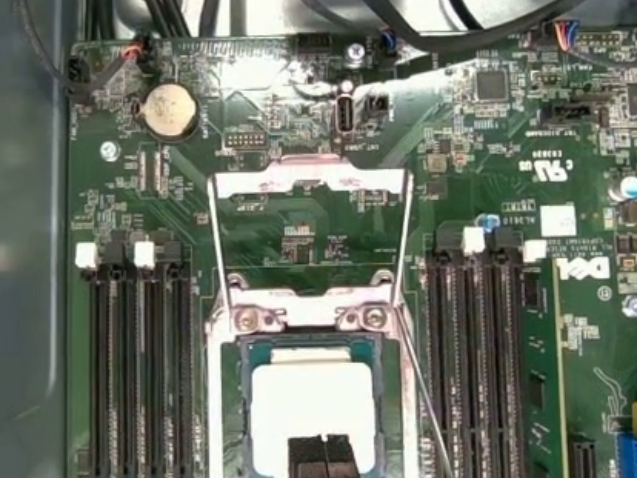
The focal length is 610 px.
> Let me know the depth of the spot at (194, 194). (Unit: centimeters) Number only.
22.8
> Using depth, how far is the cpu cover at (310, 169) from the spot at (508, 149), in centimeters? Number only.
7.6
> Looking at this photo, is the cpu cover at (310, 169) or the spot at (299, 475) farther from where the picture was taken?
cpu cover at (310, 169)
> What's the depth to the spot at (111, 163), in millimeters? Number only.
227
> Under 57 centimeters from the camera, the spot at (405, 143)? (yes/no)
Yes
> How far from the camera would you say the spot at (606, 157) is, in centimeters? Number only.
23.5
